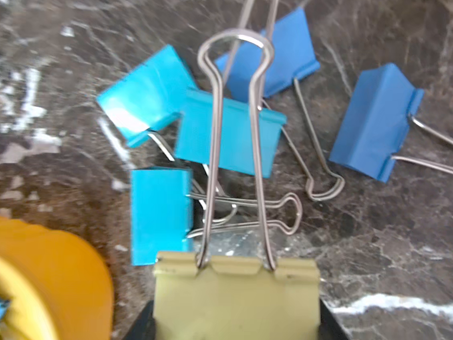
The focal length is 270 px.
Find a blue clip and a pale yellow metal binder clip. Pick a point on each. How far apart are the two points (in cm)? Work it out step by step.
Blue clip: pixel (141, 104), depth ≈ 15.0 cm
Pale yellow metal binder clip: pixel (235, 311), depth ≈ 7.9 cm
Gap in the image plane ≈ 8.7 cm
Depth gap = 15.0 - 7.9 = 7.1 cm
Total distance = √(gap in the image plane² + depth gap²) = √(8.7² + 7.1²) = 11.2 cm
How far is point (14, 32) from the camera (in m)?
0.182
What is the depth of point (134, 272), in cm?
17.8
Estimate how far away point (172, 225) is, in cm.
15.1
